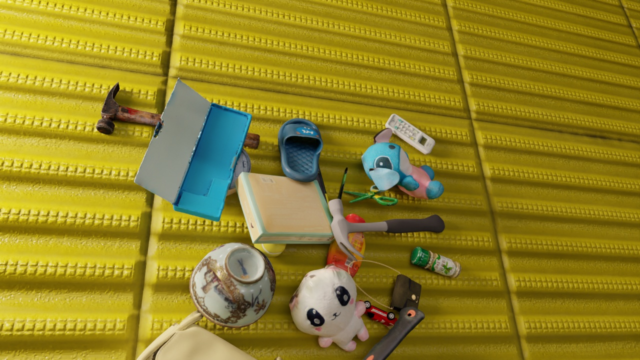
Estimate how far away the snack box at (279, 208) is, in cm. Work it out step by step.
Edge pixels: (242, 208), (328, 208)
True size ≈ 17.3 cm
Size in the image = 328 - 242 = 86 px
Focal length ≈ 460 px
Distance = focal length * true size / size in the image = 460 * 17.3 / 86 = 92.5 cm
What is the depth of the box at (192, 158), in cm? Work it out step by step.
Edge pixels: (219, 105), (174, 210)
True size ≈ 22.2 cm
Size in the image = sqrt((219 - 174)^2 + (210 - 105)^2) = 114 px
Distance = focal length * true size / size in the image = 460 * 22.2 / 114 = 89.6 cm
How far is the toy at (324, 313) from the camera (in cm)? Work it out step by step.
Edge pixels: (328, 265), (328, 346)
True size ≈ 15.6 cm
Size in the image = 346 - 265 = 81 px
Distance = focal length * true size / size in the image = 460 * 15.6 / 81 = 88.6 cm
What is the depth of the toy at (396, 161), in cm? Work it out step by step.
Edge pixels: (375, 135), (439, 196)
True size ≈ 20.7 cm
Size in the image = sqrt((439 - 375)^2 + (196 - 135)^2) = 88 px
Distance = focal length * true size / size in the image = 460 * 20.7 / 88 = 108.2 cm
